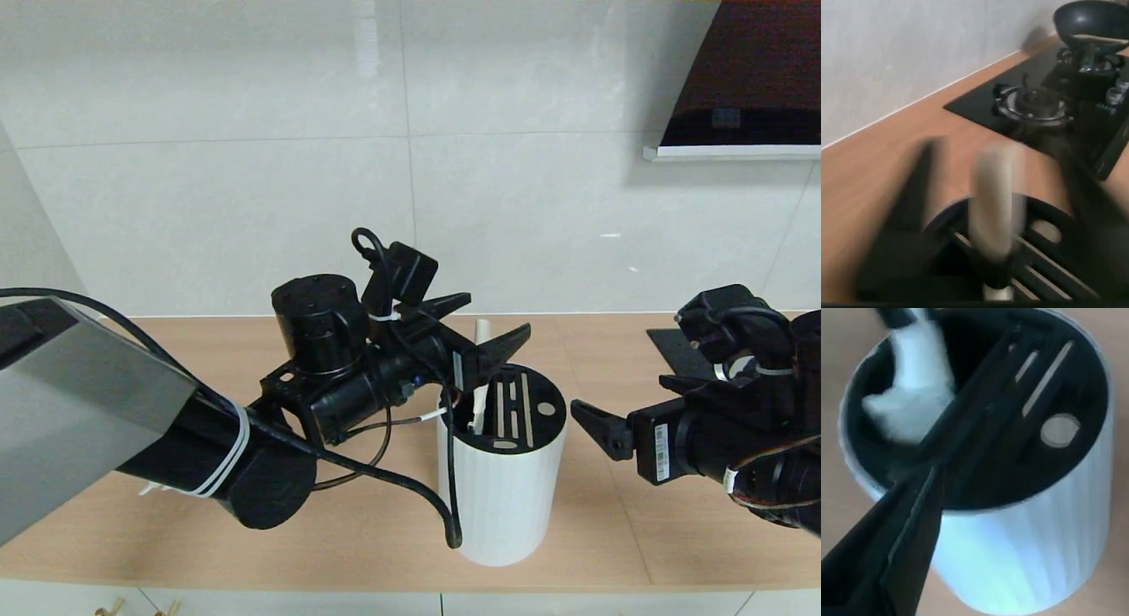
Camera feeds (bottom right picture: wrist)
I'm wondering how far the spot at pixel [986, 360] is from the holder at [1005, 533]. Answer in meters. 0.108 m.
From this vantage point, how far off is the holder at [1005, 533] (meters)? 0.242 m.
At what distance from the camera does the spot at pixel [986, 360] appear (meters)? 0.278 m.
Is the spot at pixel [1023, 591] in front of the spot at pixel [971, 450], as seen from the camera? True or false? False.
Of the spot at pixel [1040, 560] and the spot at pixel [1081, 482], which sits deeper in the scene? The spot at pixel [1040, 560].
